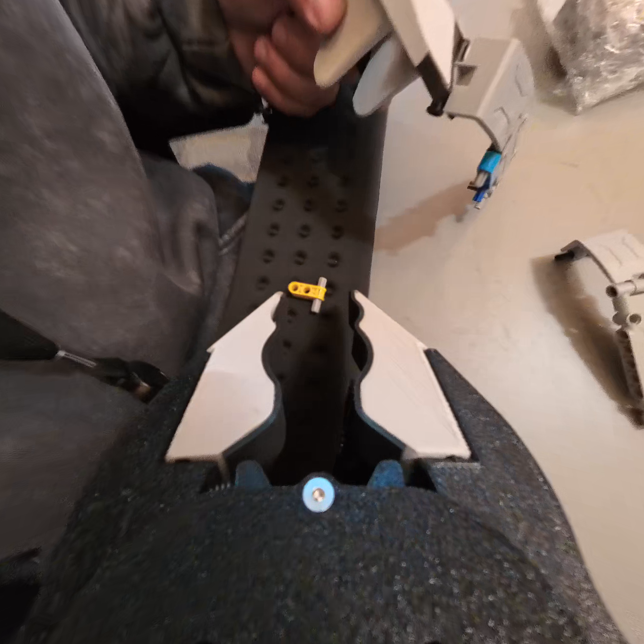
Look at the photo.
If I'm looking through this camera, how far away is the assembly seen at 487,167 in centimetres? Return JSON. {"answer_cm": 13.1}
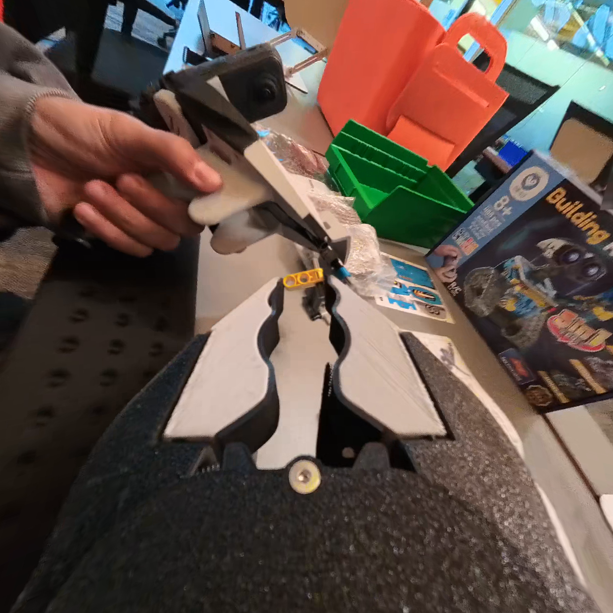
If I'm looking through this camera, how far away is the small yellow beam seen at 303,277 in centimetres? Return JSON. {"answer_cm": 15.1}
